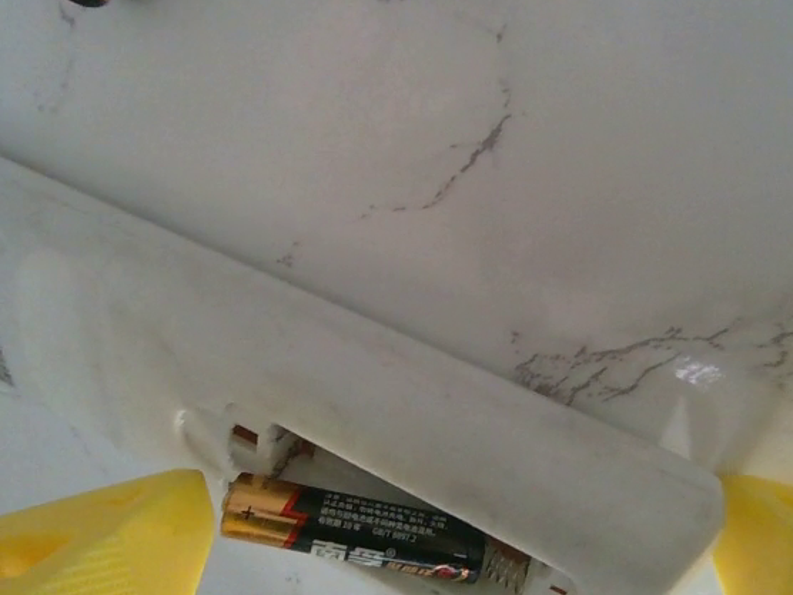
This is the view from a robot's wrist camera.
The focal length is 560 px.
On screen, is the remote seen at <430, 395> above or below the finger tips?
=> above
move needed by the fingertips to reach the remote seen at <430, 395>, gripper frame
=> 0.004 meters left, 0.022 meters up and 0.001 meters back
